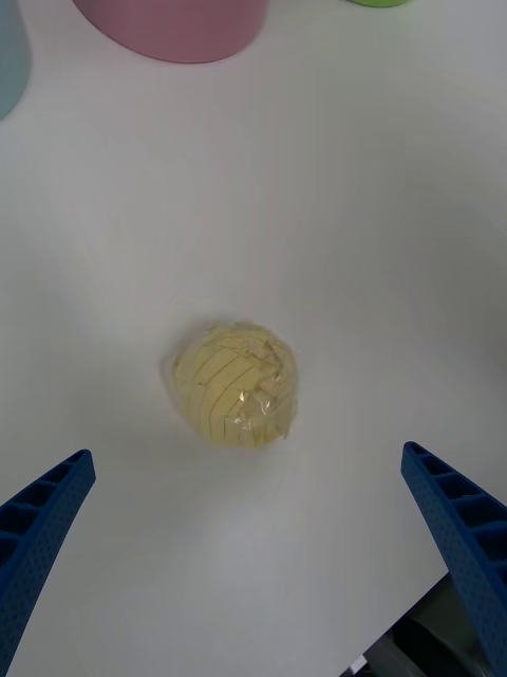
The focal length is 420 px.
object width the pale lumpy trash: 0.06 metres.
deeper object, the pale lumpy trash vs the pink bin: The pink bin.
